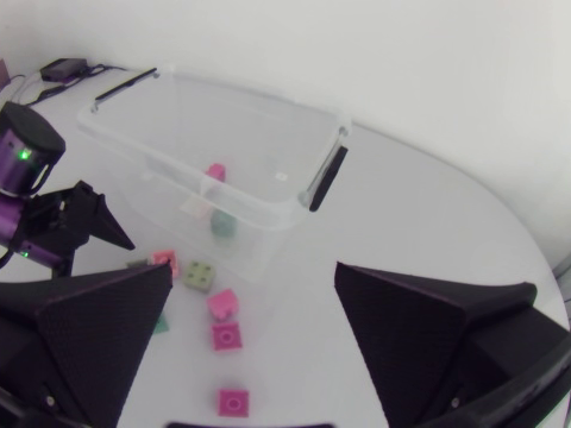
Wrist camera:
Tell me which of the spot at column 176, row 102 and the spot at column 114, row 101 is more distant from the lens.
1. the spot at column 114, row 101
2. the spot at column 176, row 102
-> 2
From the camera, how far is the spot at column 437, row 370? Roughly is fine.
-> 2 inches
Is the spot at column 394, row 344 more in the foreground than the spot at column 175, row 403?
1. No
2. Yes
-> 2
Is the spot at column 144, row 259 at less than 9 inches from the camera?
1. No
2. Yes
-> 1
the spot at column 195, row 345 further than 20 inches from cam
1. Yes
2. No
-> 2
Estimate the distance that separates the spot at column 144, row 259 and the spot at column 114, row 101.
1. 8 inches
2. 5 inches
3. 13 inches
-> 1
